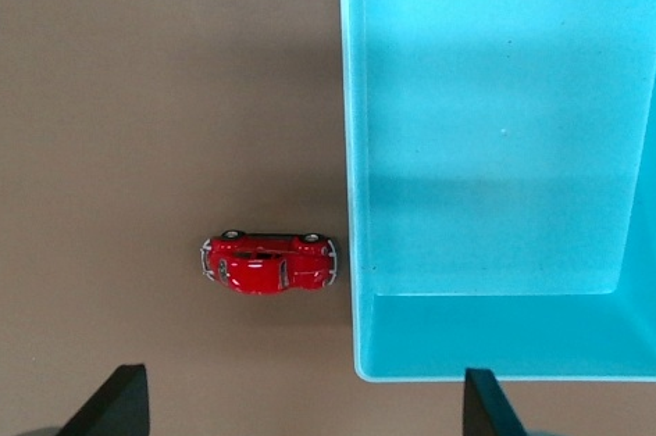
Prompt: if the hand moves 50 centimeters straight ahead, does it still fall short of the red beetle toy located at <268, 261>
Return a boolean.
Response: False

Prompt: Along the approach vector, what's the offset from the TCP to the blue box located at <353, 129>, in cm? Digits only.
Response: 18.5

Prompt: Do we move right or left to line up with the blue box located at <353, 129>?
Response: right

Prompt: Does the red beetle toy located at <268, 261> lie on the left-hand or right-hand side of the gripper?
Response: left

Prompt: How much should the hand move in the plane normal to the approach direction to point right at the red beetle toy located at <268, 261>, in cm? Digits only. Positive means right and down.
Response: [-5.0, 3.3]

